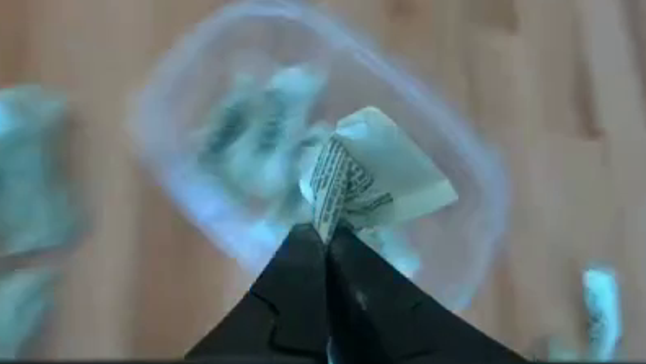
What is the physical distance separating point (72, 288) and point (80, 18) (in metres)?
0.117

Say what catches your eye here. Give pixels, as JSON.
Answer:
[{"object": "container", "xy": [315, 134]}]

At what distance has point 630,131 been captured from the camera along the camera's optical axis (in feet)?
1.080

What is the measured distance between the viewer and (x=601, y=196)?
30.6 centimetres

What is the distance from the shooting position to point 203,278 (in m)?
0.215

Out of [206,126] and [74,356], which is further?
[206,126]

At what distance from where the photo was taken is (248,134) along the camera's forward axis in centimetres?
23.3

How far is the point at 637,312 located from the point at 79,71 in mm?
303

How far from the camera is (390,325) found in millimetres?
69

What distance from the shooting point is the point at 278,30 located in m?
0.260

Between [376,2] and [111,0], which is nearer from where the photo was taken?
[111,0]

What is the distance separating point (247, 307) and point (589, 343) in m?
0.255

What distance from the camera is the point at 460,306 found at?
255mm

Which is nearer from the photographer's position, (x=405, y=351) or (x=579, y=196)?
(x=405, y=351)

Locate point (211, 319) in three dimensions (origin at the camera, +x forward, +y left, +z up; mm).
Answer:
(211, 45, -55)

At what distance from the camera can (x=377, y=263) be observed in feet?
0.298

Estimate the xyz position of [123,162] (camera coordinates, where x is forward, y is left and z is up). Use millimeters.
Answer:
(215, 84, 8)

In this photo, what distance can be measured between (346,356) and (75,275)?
149 millimetres
